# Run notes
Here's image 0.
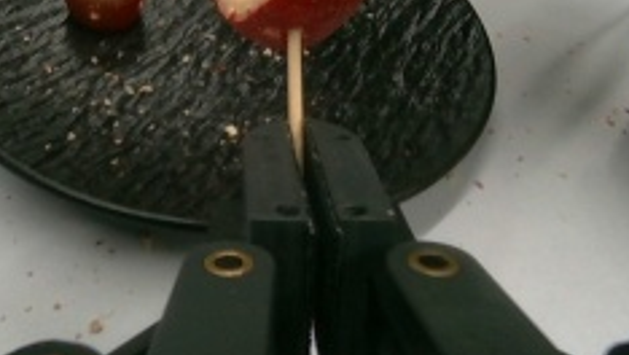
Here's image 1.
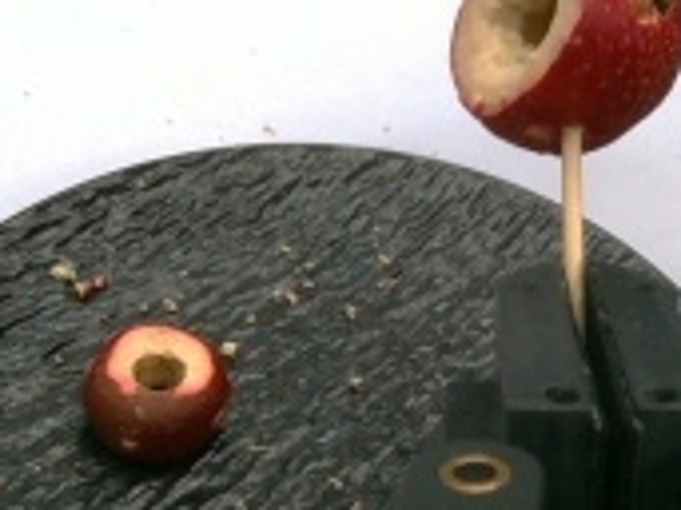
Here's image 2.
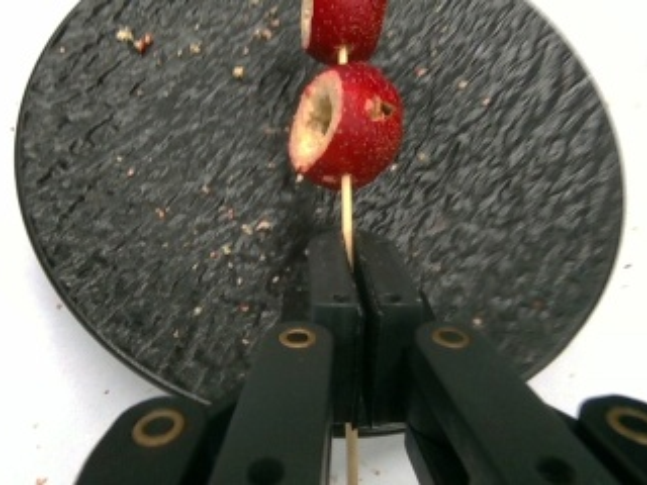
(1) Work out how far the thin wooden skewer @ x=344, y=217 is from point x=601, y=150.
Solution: approx. 11.5 centimeters
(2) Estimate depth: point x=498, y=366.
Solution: approx. 6.5 centimeters
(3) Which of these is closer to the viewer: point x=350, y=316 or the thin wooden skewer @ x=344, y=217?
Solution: point x=350, y=316
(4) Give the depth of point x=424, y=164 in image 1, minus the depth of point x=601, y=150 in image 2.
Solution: 10.1 centimeters
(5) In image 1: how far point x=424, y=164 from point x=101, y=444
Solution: approx. 12.4 centimeters
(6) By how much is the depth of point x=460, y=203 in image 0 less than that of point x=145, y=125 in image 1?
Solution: 9.4 centimeters
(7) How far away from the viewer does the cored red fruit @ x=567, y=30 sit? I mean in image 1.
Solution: approx. 8.5 centimeters
